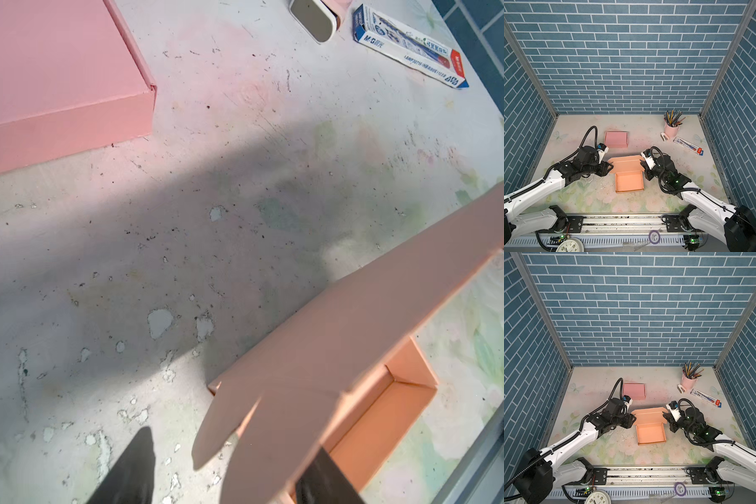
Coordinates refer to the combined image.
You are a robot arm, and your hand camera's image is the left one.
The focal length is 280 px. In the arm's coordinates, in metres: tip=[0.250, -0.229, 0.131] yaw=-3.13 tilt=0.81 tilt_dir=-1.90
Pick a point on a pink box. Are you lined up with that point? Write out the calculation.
Pink box: pixel (11, 74)
Spot straight below the gripper: (161, 399)
Error right in the picture ≈ -0.113 m
Error up in the picture ≈ 0.191 m
Picture right, in the arm's axes = (cos(yaw), sin(yaw)) = (cos(-3.13), sin(-3.13)) = (-1.000, -0.012)
Picture up, in the arm's axes = (-sin(yaw), cos(yaw)) = (0.012, -1.000)
Move = error right * picture right + error up * picture up = -0.113 * (-1.000, -0.012) + 0.191 * (0.012, -1.000) = (0.115, -0.190) m
New position = tip + move = (0.250, -0.229) + (0.115, -0.190) = (0.365, -0.419) m
Distance to move = sqrt(0.115^2 + (-0.190)^2) = 0.222 m
Lined up (within 0.02 m)? 0.222 >= 0.02, so no
